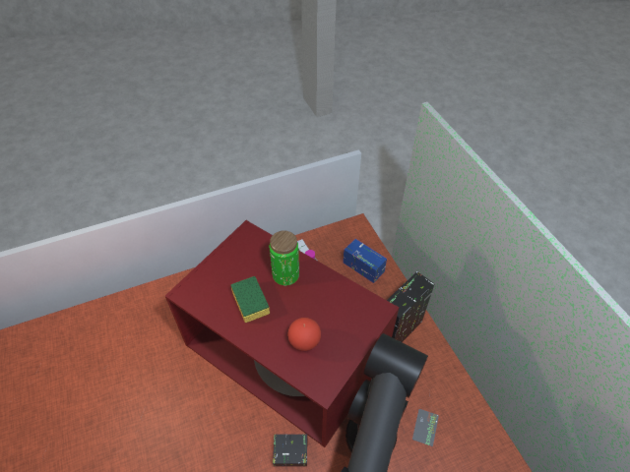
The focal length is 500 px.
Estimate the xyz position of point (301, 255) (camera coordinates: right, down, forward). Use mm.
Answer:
(-36, 52, 1347)

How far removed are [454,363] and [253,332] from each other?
0.612 metres

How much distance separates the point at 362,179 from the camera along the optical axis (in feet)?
9.447

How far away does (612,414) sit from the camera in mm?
1167

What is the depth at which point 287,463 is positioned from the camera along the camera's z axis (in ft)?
4.067

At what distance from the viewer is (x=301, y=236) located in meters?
1.736

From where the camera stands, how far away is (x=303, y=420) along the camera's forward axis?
132.3cm

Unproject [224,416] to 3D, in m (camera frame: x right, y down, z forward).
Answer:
(-0.241, 0.483, 1.339)

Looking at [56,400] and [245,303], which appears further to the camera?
[56,400]

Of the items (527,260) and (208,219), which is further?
(208,219)

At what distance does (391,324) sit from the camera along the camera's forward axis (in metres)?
1.267

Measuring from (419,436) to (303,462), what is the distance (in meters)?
0.311

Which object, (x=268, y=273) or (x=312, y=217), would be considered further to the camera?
(x=312, y=217)

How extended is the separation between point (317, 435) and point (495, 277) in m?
0.667

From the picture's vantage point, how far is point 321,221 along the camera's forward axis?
1.867 m

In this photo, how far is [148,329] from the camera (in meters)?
1.504

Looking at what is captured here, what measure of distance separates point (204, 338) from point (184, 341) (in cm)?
5.7
